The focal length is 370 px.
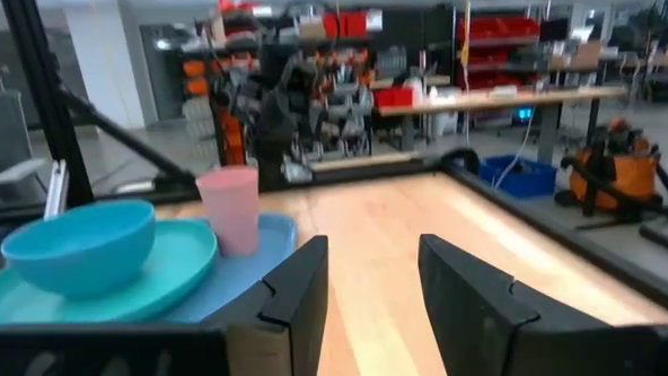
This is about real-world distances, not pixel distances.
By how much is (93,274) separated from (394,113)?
214.6 cm

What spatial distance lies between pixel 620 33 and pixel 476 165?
17.427ft

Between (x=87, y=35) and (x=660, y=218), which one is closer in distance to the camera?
(x=660, y=218)

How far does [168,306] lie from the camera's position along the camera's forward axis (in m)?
0.386

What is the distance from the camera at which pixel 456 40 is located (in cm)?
441.9

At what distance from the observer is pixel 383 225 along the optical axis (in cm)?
56.8

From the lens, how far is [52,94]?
0.620 meters

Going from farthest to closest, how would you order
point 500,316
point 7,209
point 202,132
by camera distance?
point 202,132 → point 7,209 → point 500,316

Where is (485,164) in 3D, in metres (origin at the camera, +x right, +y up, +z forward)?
(1.245, 0.194, 2.965)

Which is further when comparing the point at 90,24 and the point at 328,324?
the point at 90,24

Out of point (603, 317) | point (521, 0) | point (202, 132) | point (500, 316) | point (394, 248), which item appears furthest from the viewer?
point (521, 0)

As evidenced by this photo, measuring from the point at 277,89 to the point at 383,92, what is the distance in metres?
1.862

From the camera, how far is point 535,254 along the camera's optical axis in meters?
0.462

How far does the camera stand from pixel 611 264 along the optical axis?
1.324ft

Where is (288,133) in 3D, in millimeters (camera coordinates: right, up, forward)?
(-67, 80, 541)

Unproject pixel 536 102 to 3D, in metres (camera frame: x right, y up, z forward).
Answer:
(1.416, 0.598, 2.510)

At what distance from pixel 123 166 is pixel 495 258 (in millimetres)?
4250

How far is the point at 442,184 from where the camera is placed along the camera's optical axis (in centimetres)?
72.2

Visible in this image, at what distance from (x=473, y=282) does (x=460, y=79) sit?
179.73 inches

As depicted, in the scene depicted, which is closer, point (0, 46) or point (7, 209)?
point (7, 209)

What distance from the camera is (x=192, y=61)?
8.694ft

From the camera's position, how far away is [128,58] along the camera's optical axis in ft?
15.983

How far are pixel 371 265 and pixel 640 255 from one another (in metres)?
2.171
